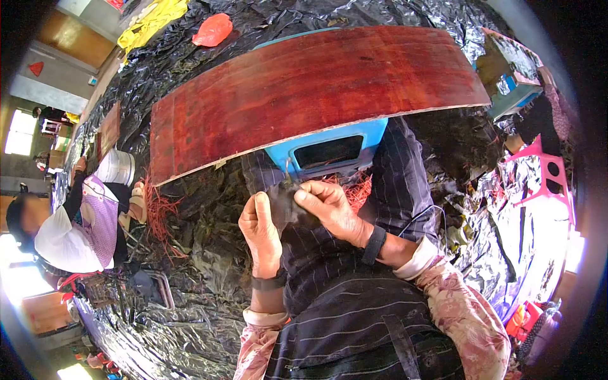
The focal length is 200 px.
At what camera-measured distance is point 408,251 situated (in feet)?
0.901

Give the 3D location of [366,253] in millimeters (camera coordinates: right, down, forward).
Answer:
(124, 108, 292)

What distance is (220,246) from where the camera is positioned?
743 mm

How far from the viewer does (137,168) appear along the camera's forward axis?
98.3cm

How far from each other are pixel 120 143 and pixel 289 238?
1438 millimetres

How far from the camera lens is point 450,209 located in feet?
2.022

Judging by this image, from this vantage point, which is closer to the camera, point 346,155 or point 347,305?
point 347,305

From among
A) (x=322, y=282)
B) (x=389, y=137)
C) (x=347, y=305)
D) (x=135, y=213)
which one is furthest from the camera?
(x=135, y=213)

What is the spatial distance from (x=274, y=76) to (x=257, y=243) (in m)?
0.330

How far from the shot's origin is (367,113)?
32.0 cm

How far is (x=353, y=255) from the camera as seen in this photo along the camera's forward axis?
13.61 inches

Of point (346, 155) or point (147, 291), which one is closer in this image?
point (346, 155)

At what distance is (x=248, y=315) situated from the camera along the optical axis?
30.8 centimetres

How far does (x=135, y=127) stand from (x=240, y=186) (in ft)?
3.337

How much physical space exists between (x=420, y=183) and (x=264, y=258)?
1.309ft

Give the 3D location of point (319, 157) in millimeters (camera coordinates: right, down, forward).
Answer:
(118, -128, 797)

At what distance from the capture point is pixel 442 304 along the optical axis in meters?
0.159

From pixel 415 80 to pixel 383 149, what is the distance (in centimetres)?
24.5

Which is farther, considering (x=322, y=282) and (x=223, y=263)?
(x=223, y=263)

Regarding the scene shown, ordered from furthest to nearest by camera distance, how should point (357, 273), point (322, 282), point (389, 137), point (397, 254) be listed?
point (389, 137) > point (322, 282) > point (357, 273) > point (397, 254)

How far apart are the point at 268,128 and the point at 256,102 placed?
0.068 meters

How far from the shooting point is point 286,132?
34.8 cm

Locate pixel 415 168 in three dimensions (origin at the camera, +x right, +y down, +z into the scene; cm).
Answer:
(31.4, -5.1, 41.9)
